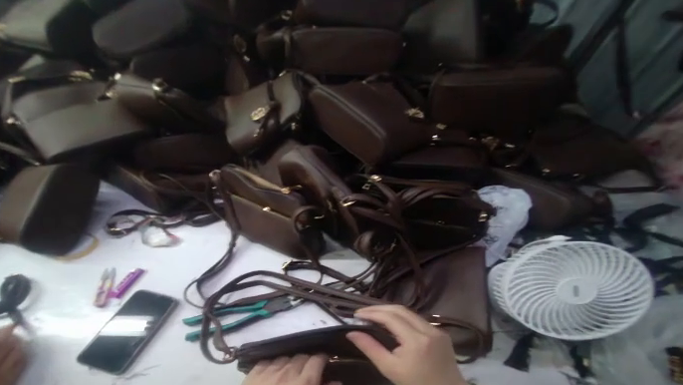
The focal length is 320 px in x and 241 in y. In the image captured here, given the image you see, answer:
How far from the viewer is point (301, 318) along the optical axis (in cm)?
45.7

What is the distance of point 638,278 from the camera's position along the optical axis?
1.228ft

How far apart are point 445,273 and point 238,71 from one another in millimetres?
793

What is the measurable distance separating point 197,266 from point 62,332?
24.1 centimetres

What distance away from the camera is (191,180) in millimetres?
677

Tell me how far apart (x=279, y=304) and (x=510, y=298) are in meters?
0.334

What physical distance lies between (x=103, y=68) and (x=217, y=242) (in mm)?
631

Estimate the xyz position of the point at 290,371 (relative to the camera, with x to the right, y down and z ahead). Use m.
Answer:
(-0.051, 0.236, 0.267)

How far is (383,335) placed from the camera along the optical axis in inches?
11.38

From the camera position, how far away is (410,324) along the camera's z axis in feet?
0.918

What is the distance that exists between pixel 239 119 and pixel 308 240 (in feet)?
1.165

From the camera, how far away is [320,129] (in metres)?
0.662

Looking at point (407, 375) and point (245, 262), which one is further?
point (245, 262)

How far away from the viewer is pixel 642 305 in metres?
0.364

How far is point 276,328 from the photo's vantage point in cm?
43.8

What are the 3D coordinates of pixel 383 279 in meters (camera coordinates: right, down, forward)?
(0.070, 0.186, 0.491)

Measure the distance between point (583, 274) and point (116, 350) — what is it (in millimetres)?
653

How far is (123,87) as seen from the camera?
2.184 ft

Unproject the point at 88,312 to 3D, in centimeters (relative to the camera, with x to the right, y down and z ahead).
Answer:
(-41.7, 25.4, 44.9)
